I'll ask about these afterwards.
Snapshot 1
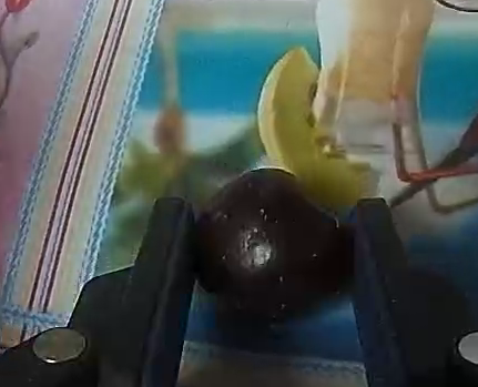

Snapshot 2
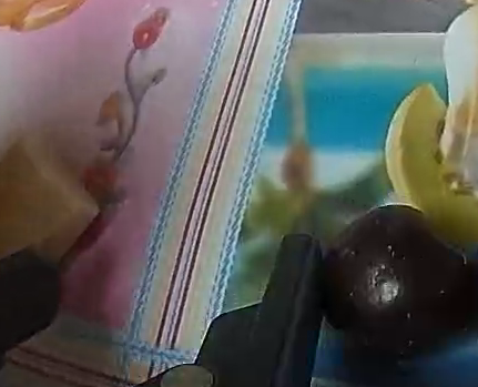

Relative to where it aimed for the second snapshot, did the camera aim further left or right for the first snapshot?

right

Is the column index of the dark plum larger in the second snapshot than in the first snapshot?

yes

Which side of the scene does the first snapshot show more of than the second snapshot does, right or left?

right

